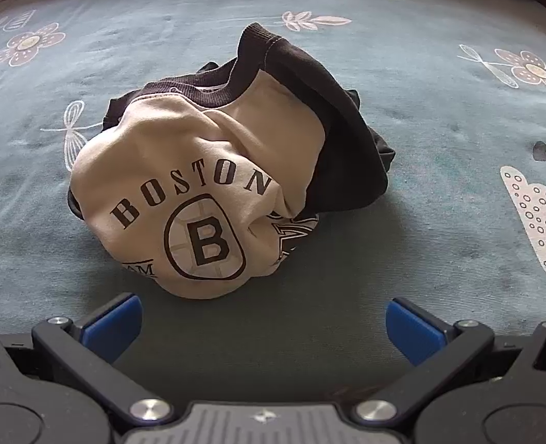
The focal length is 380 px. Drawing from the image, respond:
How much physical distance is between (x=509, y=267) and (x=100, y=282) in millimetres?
358

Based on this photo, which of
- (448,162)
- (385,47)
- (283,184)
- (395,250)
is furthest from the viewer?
(385,47)

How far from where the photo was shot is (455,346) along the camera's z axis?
7.6cm

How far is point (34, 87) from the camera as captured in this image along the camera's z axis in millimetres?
477

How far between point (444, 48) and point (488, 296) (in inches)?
17.00

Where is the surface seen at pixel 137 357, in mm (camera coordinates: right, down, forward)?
(-99, 100, 256)

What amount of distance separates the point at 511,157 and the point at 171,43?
1.654ft

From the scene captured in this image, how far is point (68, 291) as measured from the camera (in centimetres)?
29.0

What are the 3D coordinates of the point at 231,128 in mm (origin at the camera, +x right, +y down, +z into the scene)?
(-31, -69, 273)

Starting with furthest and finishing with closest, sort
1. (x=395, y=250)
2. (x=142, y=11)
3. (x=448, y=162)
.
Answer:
(x=142, y=11) > (x=448, y=162) > (x=395, y=250)

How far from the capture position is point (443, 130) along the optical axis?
1.325 ft

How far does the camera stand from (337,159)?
0.269 metres

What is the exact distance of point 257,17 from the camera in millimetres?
584

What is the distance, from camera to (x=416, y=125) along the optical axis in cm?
40.8

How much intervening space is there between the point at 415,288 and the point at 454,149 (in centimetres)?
18.6

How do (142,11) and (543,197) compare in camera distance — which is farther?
(142,11)

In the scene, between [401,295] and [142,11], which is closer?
[401,295]

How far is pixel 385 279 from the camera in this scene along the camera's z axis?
0.294 meters

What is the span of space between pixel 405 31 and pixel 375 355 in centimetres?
53.2

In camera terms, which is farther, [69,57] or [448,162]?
[69,57]

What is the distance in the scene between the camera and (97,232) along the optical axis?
0.794 ft

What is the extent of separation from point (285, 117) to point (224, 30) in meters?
0.373

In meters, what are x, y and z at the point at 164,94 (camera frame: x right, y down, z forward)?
(-0.083, -0.097, 0.272)
